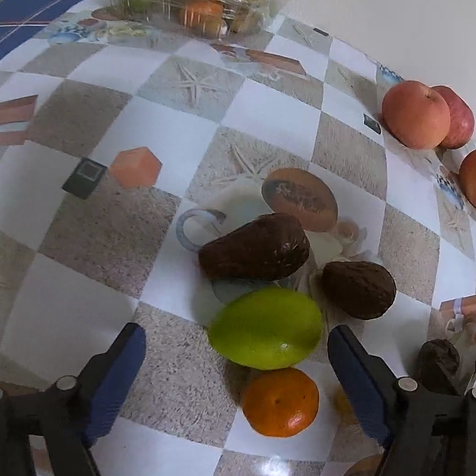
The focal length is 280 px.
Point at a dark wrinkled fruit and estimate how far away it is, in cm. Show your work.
Pixel: (271, 247)
Edge pixels: (210, 279), (303, 231)
Apparent span = sqrt((303 - 210)**2 + (279 - 231)**2) = 105 px
True span ~ 5.2 cm
Depth = focal length * true span / apparent span = 280 * 5.2 / 105 = 13.9 cm
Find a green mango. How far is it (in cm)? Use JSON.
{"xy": [271, 327], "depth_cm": 11.3}
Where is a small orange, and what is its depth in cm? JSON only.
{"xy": [281, 402], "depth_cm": 10.8}
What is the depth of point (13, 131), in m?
0.139
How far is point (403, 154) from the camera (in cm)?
21.8
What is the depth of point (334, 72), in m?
0.241
